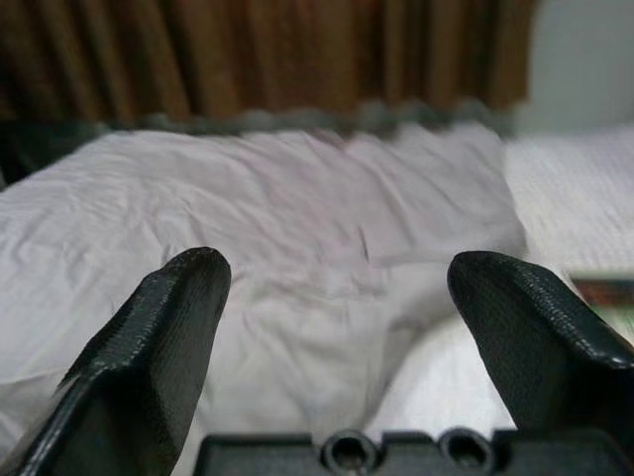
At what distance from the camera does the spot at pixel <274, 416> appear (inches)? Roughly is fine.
Roughly 16 in.
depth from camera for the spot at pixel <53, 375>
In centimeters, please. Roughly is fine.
Roughly 50 cm.
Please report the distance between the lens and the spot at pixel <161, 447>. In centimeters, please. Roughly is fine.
Roughly 7 cm.
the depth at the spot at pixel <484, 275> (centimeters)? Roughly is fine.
Roughly 9 cm.
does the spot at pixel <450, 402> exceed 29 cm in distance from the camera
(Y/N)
Y.
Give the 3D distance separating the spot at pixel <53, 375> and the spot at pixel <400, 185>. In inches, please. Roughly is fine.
Roughly 27 in.
